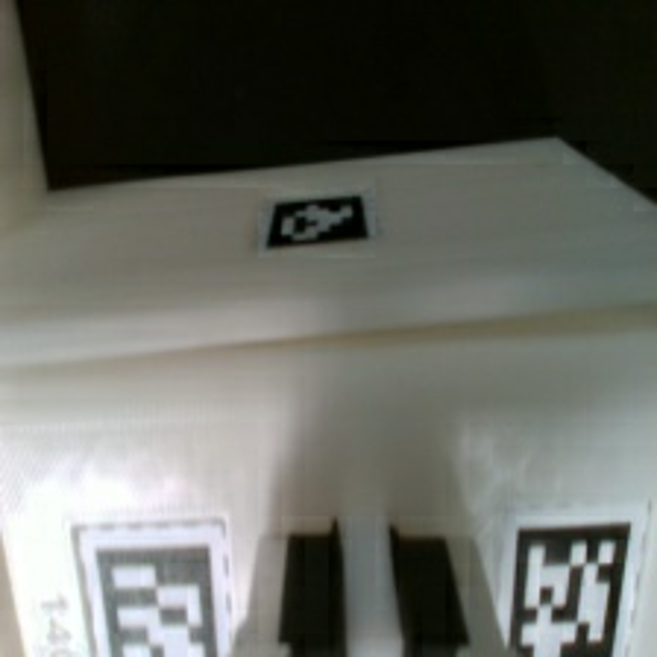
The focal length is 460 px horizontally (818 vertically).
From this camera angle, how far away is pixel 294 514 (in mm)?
77

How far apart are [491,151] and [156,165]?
0.292ft

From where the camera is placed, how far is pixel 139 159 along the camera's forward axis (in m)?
0.124

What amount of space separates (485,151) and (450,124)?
0.40 inches

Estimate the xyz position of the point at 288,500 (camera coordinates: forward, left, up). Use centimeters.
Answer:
(7.6, 0.7, -1.6)

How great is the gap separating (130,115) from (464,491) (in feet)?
0.323

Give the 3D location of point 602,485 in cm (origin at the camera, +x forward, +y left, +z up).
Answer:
(7.7, -4.4, -1.5)

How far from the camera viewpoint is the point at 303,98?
0.121 m

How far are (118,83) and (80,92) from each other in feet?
0.033

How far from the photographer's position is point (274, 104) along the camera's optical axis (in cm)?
12.1

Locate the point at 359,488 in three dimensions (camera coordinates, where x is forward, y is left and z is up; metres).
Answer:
(0.076, -0.004, -0.015)

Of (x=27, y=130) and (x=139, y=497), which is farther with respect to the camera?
(x=27, y=130)

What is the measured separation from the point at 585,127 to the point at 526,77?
0.060 ft

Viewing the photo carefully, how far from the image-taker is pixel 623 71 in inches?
4.74

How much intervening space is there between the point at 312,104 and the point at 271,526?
68mm

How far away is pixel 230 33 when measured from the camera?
118 mm

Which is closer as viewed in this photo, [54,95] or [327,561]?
[327,561]

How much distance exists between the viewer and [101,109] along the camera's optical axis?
121 millimetres

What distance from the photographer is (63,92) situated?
0.394 ft

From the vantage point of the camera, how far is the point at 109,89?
0.394 ft

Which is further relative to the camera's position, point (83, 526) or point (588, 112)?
point (588, 112)
